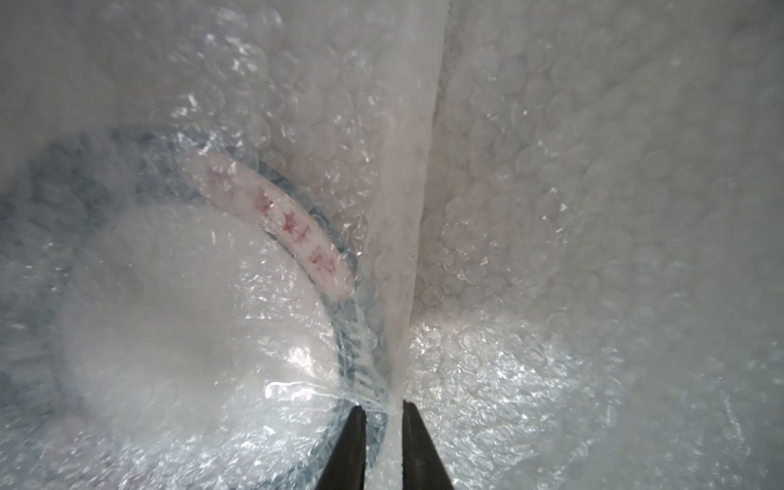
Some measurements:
Q: Distance of the bubble wrap at <597, 368> from the lens, in cm?
A: 12.8 centimetres
Q: State the lateral offset of the bubble wrap at <597, 368> with respect to the gripper tips. Use cm.
A: 9.8 centimetres to the right
